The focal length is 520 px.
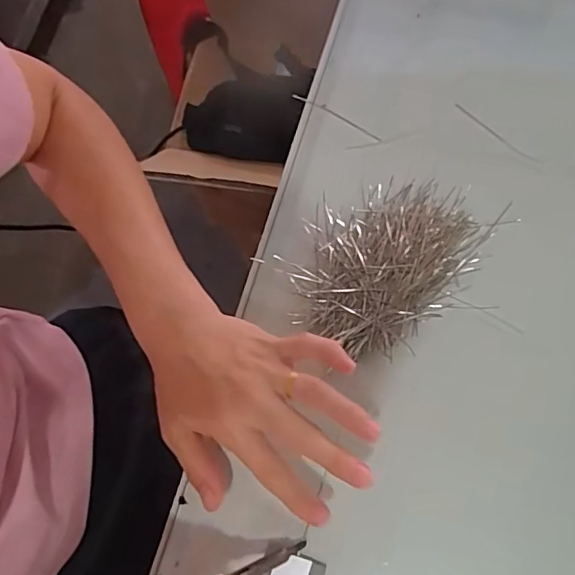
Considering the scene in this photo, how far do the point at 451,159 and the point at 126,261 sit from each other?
24.4 cm

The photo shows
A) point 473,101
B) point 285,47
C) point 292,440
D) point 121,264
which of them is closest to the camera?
point 292,440

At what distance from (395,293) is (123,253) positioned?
183mm

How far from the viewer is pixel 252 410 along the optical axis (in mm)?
305

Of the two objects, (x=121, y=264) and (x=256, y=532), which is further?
(x=121, y=264)

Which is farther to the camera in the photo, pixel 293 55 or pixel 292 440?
pixel 293 55

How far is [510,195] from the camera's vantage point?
37.4 centimetres

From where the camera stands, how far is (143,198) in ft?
1.297

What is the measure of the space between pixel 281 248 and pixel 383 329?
0.098m

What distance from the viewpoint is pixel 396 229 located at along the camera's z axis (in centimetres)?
37.0

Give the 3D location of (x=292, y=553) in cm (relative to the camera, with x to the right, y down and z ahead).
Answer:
(0.4, 16.3, 30.5)

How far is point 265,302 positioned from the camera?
1.228ft

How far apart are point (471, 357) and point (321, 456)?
0.160 m

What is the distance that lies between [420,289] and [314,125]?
16.4cm

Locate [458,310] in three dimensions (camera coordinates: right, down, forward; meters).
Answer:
(0.120, 0.016, 0.347)

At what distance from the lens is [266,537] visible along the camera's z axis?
318 mm

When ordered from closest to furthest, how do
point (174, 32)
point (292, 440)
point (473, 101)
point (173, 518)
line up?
point (292, 440), point (173, 518), point (473, 101), point (174, 32)

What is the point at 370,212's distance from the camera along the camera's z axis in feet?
1.254

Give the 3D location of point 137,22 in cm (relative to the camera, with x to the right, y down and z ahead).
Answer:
(-42.6, -78.1, 174.4)

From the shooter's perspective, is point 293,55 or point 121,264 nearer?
point 121,264

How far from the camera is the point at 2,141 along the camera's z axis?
318mm

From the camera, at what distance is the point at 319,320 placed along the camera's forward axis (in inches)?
14.09

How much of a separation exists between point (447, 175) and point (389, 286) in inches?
4.00
